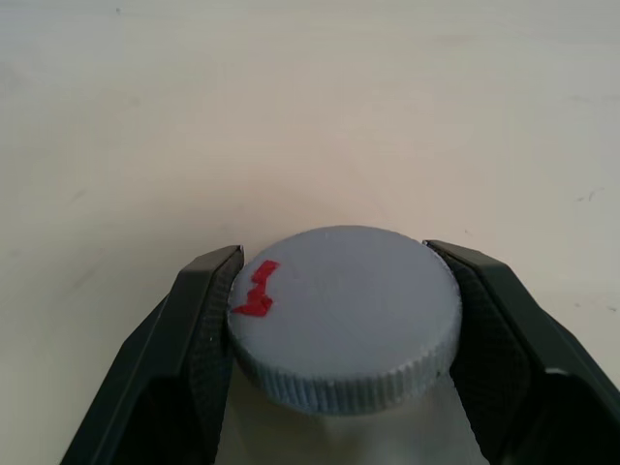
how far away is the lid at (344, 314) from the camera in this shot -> approx. 2.9in
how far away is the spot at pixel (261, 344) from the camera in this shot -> approx. 2.7in
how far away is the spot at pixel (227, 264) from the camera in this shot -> approx. 3.3in
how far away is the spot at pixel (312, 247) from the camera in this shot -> approx. 3.5in
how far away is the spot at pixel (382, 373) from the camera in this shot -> approx. 2.5in
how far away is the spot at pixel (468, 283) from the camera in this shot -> approx. 3.0in
